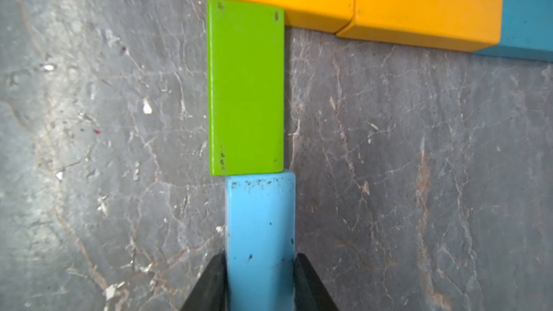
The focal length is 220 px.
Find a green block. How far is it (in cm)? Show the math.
Pixel: (244, 26)
Endpoints: (208, 86), (283, 86)
Apparent size = 283 - 208 = 75 px
Real size ~ 2.9 cm
Depth = focal length * real size / apparent size = 220 * 2.9 / 75 = 8.5 cm
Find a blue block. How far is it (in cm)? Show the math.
Pixel: (259, 195)
Endpoints: (227, 259), (293, 259)
Apparent size = 293 - 227 = 66 px
Real size ~ 2.7 cm
Depth = focal length * real size / apparent size = 220 * 2.7 / 66 = 9.0 cm
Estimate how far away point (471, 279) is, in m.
0.144
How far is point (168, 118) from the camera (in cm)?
9.0
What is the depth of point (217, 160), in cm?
8.1
